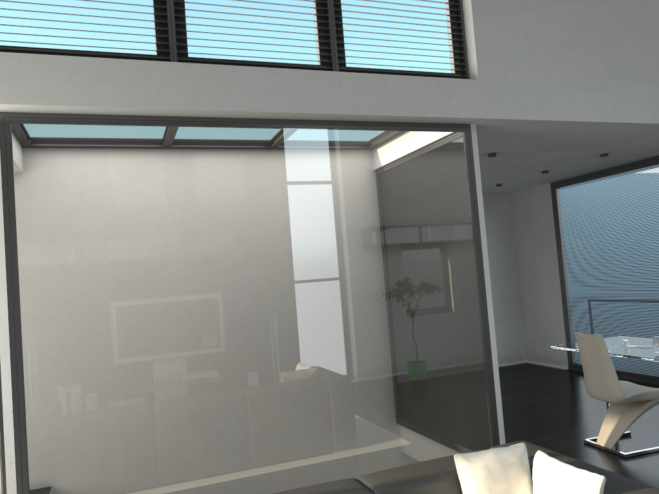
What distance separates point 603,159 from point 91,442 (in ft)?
19.7

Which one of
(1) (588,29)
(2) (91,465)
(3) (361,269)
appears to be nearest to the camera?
(2) (91,465)

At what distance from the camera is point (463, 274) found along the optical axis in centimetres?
435

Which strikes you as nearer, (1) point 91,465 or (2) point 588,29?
(1) point 91,465

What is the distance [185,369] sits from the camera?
11.8 ft

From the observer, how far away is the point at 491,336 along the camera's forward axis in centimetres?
440

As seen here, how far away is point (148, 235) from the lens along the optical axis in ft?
11.7

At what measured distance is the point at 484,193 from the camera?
29.5 ft

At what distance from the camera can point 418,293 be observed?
4.21m

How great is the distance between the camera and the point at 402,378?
162 inches

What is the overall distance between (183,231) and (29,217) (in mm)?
877

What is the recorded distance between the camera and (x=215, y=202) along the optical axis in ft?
12.2

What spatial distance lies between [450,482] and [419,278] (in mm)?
1841

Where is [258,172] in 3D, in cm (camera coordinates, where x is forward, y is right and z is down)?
(385, -48, -51)

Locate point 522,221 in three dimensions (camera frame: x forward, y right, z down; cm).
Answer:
(891, 302, -40)

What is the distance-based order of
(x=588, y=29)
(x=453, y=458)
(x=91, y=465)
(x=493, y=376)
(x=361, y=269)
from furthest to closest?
1. (x=588, y=29)
2. (x=493, y=376)
3. (x=361, y=269)
4. (x=91, y=465)
5. (x=453, y=458)

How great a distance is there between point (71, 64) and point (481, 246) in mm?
3089

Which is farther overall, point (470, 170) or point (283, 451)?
point (470, 170)

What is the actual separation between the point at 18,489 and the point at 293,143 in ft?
8.76

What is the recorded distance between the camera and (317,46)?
4.08 metres

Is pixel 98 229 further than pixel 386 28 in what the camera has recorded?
No

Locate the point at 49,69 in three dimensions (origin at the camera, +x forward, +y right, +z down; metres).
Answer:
(3.30, -1.62, -1.02)

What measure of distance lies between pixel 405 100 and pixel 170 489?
3.03 metres
